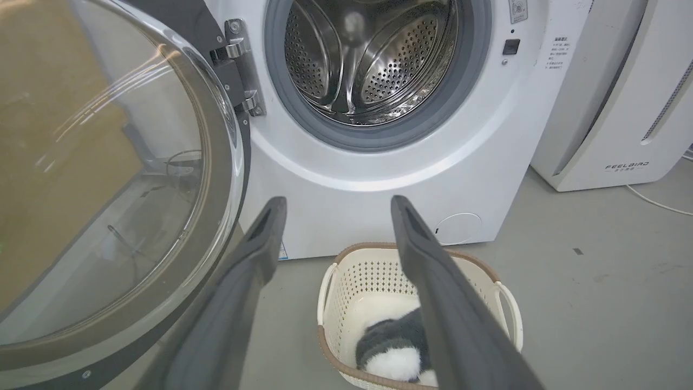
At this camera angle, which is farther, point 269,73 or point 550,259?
point 550,259

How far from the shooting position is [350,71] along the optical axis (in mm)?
767

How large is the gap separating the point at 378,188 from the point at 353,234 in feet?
0.471

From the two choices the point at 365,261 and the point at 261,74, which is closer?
the point at 261,74

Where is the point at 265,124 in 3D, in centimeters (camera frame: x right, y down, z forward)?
(-13.7, -11.3, 46.0)

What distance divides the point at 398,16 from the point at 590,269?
0.774 m

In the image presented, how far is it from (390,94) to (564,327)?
2.202 feet

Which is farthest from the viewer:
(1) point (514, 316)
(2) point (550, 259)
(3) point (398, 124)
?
(2) point (550, 259)

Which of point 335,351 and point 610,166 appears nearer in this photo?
point 335,351

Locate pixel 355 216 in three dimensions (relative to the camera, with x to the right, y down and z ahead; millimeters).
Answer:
(27, 62, 586)

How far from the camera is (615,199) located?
0.772 metres

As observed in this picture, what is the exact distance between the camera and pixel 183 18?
0.917ft

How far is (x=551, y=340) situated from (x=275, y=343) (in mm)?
559

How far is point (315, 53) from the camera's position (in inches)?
28.71

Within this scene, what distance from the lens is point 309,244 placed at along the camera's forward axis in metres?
0.635

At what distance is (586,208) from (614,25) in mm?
492

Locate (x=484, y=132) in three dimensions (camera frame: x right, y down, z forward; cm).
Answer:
(25.9, -10.4, 47.8)

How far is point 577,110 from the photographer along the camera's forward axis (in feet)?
2.278

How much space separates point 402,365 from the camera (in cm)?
38.5

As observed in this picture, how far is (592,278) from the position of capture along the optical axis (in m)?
0.590

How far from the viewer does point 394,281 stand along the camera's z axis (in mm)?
577

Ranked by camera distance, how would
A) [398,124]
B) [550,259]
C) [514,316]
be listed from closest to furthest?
[514,316] < [398,124] < [550,259]

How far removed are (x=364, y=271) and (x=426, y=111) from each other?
13.66 inches
